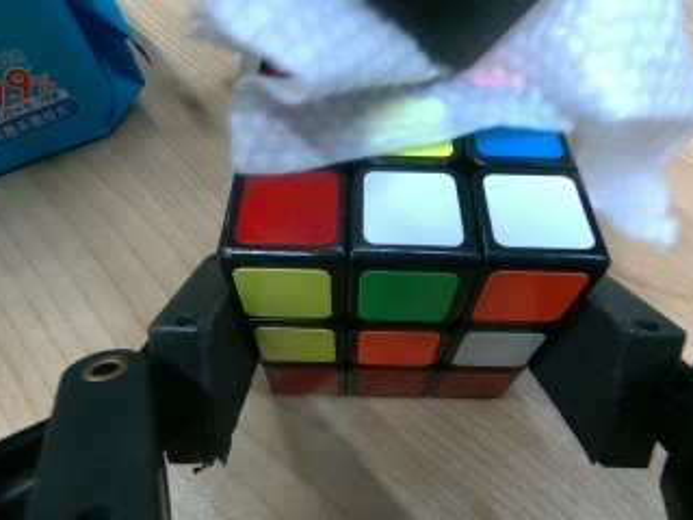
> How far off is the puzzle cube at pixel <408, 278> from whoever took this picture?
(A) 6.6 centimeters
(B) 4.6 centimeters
A
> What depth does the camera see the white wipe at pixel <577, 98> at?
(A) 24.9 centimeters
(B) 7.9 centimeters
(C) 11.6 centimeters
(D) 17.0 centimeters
B
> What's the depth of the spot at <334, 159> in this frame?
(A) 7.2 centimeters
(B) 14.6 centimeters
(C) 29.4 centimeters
A
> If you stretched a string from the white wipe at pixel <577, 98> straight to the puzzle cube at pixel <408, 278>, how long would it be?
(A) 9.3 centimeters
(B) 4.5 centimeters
B
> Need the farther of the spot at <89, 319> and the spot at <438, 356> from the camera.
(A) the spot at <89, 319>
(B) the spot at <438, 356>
A
